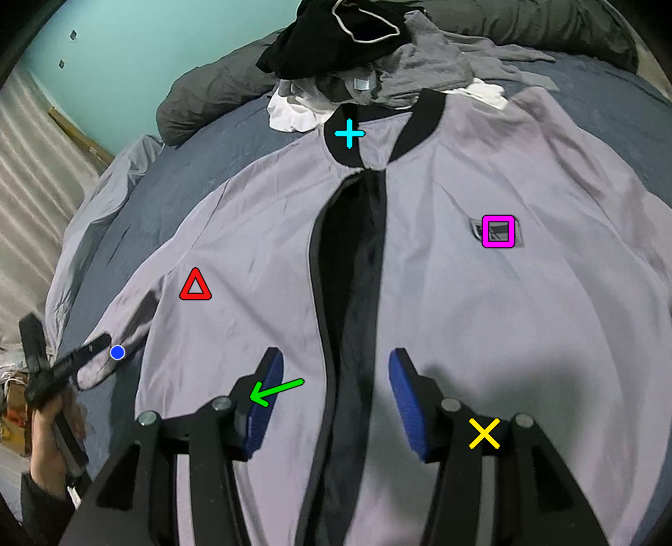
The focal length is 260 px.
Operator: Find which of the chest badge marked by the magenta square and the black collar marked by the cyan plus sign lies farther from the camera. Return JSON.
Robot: {"value": "black collar"}
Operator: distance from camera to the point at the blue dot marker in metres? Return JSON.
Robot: {"value_m": 0.295}
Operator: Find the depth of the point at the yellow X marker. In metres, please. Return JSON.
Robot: {"value_m": 0.060}
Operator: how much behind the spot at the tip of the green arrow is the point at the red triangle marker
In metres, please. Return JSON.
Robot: {"value_m": 0.170}
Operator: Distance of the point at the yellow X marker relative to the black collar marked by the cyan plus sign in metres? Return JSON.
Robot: {"value_m": 0.317}
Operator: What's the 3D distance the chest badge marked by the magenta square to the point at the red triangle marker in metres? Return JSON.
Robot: {"value_m": 0.286}
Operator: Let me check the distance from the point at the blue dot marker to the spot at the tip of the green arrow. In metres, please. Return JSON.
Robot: {"value_m": 0.404}
